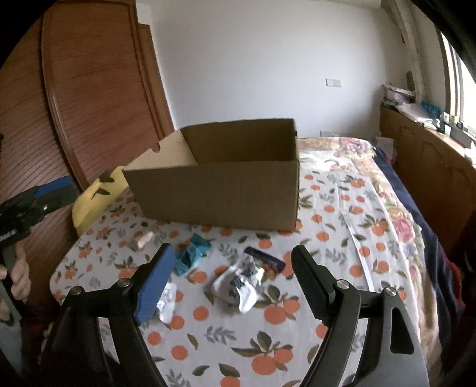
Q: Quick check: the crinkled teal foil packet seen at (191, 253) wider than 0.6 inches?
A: Yes.
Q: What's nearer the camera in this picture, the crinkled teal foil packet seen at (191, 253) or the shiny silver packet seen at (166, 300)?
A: The shiny silver packet.
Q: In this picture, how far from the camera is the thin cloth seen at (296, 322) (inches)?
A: 6 inches.
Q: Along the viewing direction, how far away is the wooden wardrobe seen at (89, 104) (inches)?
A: 24 inches.
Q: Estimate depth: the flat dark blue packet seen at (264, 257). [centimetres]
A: 23 centimetres.
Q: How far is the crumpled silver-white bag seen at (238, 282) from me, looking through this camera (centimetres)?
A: 20 centimetres.
